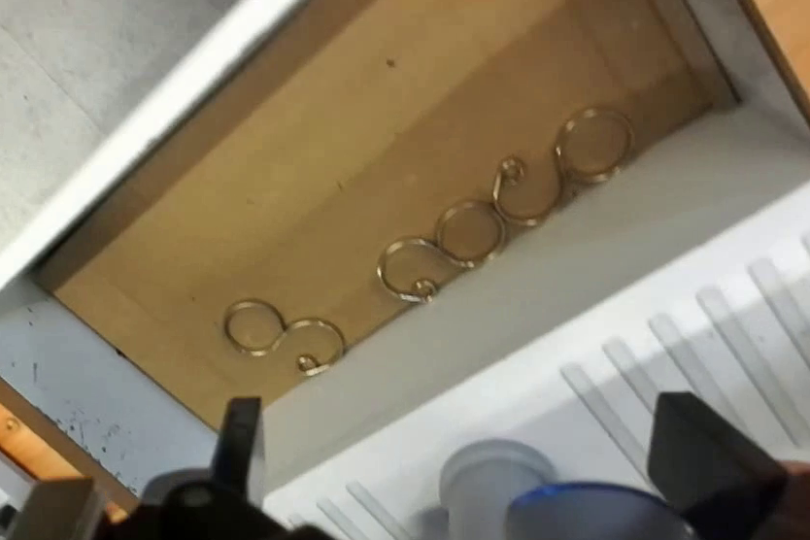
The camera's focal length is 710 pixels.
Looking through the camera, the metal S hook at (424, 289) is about 38.0 cm away.
